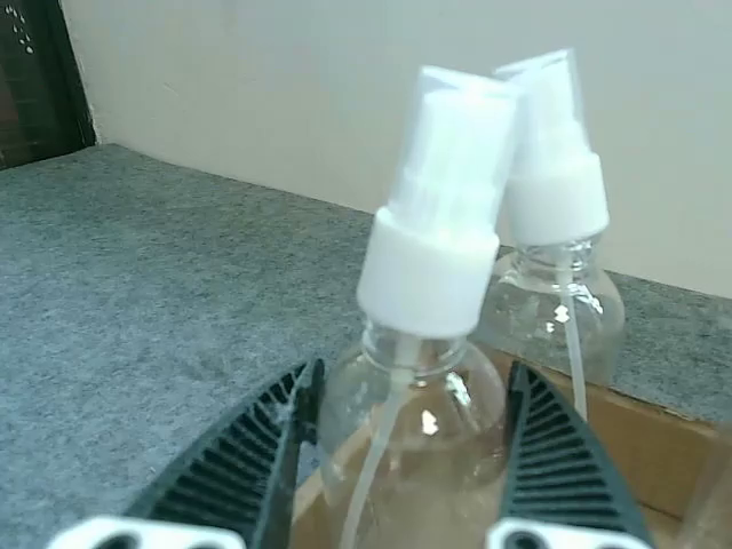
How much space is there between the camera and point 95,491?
0.622 ft

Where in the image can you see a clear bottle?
[419,423]

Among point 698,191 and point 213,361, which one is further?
point 698,191

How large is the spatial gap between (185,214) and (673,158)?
339 mm

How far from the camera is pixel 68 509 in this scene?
0.599ft

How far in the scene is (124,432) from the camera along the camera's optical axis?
0.214 meters

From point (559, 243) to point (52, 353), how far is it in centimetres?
25.4

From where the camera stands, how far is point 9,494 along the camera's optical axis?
7.40 inches

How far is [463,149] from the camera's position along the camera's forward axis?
0.258 ft

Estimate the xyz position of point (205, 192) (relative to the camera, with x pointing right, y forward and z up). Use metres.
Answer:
(-0.152, 0.452, 0.072)

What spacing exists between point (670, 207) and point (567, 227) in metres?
0.219

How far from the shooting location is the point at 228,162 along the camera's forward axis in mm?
484

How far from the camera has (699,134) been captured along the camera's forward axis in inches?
10.73

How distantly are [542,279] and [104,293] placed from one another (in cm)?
27.4

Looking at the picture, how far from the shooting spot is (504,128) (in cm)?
7.9

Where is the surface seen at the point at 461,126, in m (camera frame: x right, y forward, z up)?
(0.012, 0.078, 0.022)

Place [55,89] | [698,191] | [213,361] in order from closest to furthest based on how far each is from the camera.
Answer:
[213,361]
[698,191]
[55,89]

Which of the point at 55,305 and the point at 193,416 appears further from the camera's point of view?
the point at 55,305
